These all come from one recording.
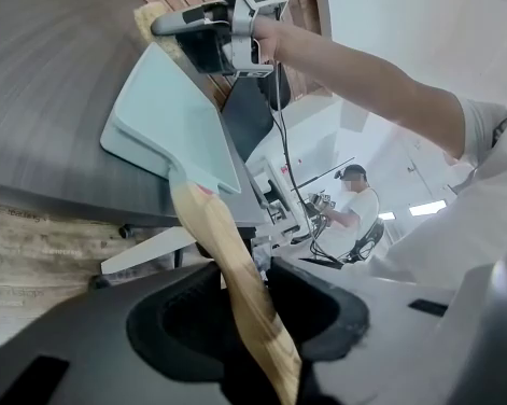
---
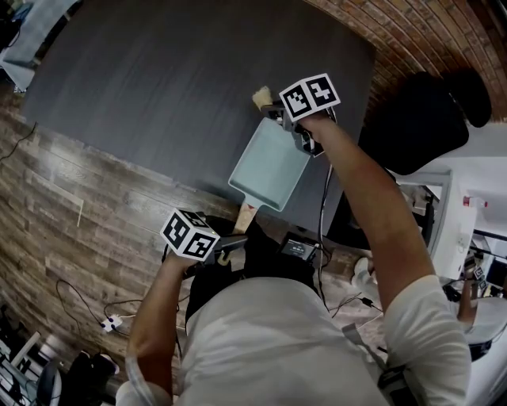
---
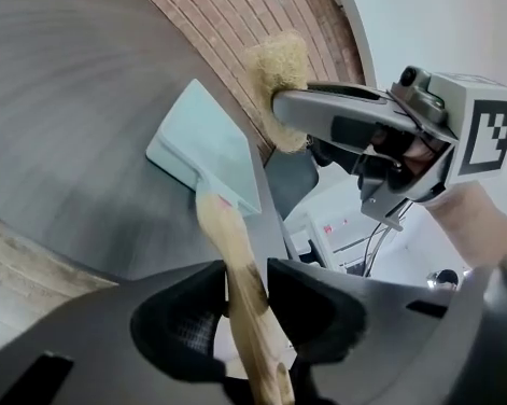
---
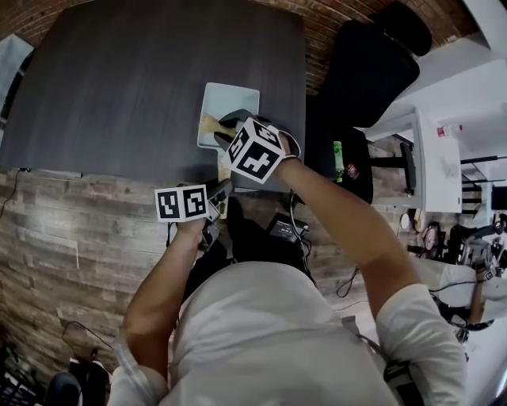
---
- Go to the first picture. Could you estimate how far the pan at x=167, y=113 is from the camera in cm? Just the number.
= 16.1
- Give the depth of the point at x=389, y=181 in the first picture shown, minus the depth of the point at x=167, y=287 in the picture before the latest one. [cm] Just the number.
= 227.9
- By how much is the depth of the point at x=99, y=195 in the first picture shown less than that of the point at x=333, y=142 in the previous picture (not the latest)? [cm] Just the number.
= 2.9
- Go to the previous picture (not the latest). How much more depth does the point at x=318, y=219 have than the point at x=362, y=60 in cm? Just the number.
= 78.6
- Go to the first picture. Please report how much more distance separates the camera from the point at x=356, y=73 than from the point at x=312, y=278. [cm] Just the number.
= 11.2
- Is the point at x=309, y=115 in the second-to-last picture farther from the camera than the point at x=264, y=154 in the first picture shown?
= no
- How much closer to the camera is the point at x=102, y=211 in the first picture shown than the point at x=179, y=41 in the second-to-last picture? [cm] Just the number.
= 27.0
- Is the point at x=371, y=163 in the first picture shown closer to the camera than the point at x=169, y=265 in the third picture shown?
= no
